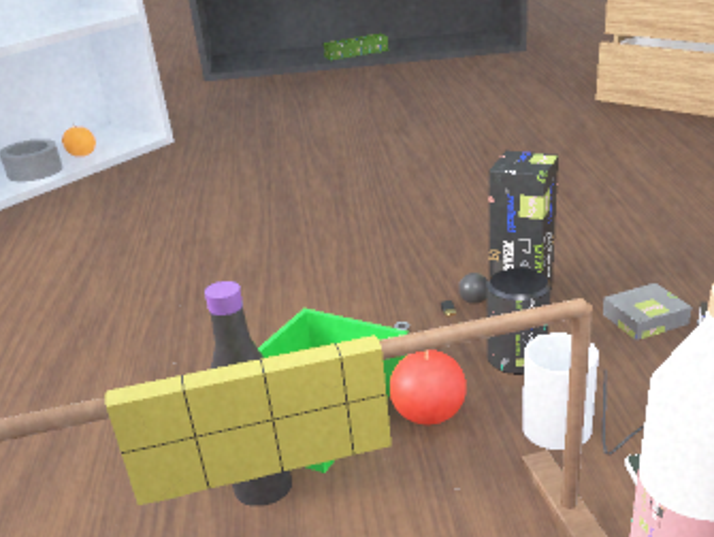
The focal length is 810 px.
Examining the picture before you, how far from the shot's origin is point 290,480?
81.9cm

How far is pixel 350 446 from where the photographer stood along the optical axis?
633mm

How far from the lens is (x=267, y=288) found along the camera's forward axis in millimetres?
1203

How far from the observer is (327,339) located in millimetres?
1022

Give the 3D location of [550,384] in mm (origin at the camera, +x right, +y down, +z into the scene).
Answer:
(195, 116, 795)

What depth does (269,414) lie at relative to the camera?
603 millimetres

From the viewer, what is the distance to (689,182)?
55.83 inches

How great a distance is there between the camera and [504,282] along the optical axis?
0.934 metres

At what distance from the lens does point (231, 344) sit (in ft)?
2.389

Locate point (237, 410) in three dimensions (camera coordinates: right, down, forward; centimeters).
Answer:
(-8.7, 10.4, 59.6)

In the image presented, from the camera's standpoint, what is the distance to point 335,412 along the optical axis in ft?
2.022

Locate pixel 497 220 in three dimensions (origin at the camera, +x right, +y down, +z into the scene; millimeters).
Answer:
(181, -61, 1037)

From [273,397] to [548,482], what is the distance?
1.065ft
